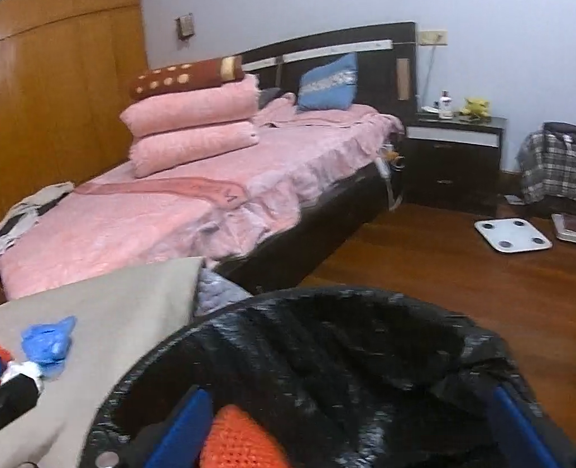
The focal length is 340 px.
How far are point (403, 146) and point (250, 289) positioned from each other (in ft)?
3.624

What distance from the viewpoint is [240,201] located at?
3.343ft

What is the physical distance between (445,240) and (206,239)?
3.249ft

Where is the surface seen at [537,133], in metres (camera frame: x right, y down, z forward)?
(1.166, -0.552, 1.302)

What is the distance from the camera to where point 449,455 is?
0.646ft

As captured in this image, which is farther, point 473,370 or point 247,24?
point 247,24

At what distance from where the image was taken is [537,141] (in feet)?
4.223

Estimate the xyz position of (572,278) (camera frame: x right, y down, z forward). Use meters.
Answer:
(1.053, 0.128, 0.954)

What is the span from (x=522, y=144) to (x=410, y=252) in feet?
2.988

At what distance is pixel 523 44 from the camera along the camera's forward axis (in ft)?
4.277

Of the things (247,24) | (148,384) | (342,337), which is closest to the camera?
(148,384)

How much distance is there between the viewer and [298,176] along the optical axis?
3.970 ft

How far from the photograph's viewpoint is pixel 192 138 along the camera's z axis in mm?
1415

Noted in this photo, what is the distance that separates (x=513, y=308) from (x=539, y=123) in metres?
1.166

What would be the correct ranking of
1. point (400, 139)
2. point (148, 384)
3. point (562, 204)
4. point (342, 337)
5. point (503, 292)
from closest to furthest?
point (148, 384) < point (342, 337) < point (503, 292) < point (562, 204) < point (400, 139)

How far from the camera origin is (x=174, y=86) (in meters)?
1.345

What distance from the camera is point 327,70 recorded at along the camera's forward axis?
6.228ft

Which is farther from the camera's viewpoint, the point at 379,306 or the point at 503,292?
the point at 503,292

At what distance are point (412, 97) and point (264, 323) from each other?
1844 millimetres

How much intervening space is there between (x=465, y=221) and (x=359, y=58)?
1.177 metres

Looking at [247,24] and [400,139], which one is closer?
[400,139]

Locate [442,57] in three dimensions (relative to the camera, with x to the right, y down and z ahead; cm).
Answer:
(81.0, -104.5, 162.7)

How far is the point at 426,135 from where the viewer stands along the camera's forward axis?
1544 mm
